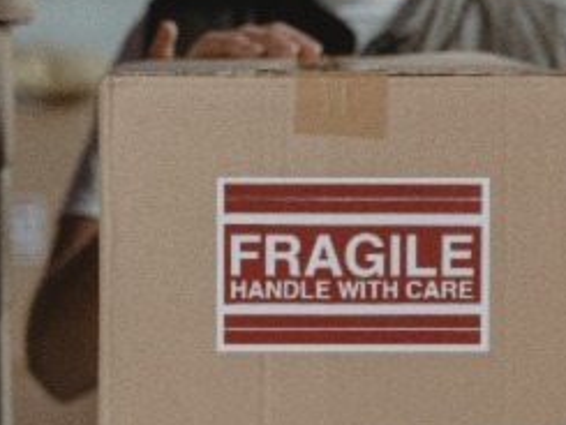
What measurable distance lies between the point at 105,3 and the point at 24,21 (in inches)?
107

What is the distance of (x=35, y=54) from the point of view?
3394 millimetres

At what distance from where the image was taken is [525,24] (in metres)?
1.97

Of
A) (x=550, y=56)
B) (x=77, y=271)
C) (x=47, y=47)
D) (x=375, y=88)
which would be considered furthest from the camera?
(x=47, y=47)

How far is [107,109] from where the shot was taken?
2.54ft

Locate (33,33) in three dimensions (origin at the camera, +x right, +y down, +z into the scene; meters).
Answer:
(-0.64, -0.46, 3.56)

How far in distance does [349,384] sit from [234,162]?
14cm

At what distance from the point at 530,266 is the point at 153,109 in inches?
9.1

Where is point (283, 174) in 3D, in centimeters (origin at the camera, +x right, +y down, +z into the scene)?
(0, -2, 78)

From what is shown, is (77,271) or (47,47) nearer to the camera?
(77,271)

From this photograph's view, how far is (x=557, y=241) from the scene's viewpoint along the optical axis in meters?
0.79

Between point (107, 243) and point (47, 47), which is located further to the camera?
point (47, 47)

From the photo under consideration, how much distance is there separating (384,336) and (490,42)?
48.4 inches

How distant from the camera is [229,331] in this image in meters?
0.79

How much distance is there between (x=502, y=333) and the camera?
80 cm

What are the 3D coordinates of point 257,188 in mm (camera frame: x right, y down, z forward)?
(-14, -14, 780)

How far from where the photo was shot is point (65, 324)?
1.66 metres

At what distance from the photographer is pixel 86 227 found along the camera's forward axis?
1.60 meters

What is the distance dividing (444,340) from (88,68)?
2638 mm

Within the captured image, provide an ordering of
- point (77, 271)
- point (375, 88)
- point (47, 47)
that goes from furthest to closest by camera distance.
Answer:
point (47, 47) > point (77, 271) > point (375, 88)

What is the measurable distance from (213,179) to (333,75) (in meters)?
0.09

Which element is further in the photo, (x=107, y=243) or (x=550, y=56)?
(x=550, y=56)

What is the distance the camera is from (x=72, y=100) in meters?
3.25
